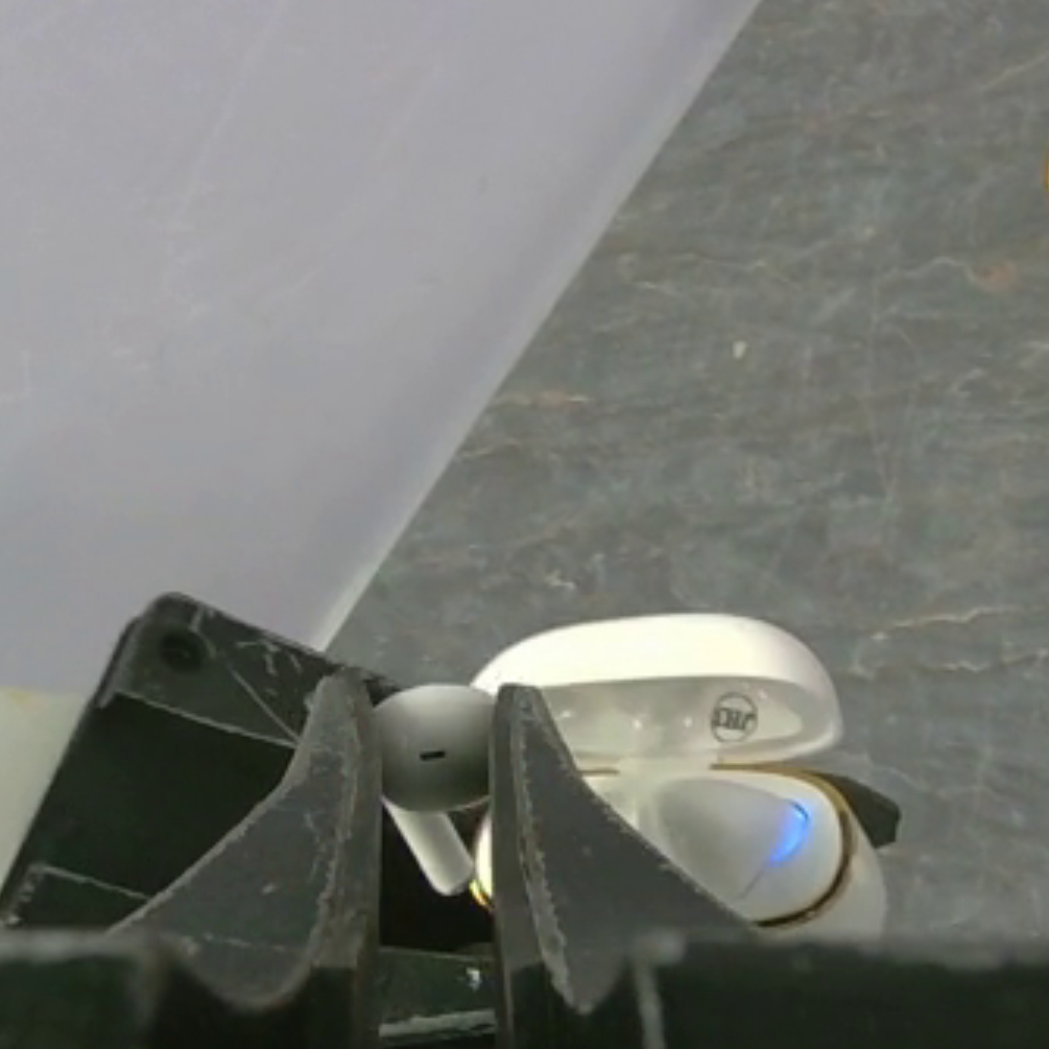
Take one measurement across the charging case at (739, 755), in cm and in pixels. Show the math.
Actual size ≈ 4.9 cm
Opposite edges: (595, 624), (880, 883)
Size in pixels = √((880 - 595)² + (883 - 624)²) = 385 px
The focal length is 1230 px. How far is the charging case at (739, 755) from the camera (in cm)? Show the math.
Depth = focal length × actual size / size in pixels = 1230 × 4.9 / 385 = 15.7 cm
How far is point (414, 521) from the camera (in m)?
0.715
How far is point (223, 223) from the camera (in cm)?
68.1
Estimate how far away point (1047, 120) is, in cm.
57.7
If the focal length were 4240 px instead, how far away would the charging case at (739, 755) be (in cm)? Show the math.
Depth = focal length × actual size / size in pixels = 4240 × 4.9 / 385 = 54.0 cm
